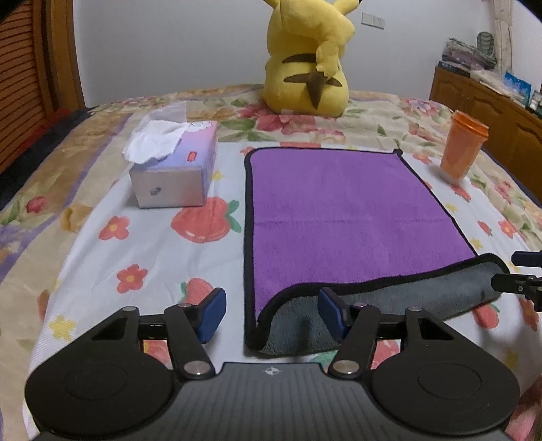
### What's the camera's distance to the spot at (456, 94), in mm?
1148 mm

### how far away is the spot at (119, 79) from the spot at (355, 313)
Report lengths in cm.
178.5 cm

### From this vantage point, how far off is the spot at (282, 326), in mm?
160 mm

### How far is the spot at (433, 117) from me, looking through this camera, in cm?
75.0 cm

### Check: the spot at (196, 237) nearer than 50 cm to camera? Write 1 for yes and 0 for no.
1

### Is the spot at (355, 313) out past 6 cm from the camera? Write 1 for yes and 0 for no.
1

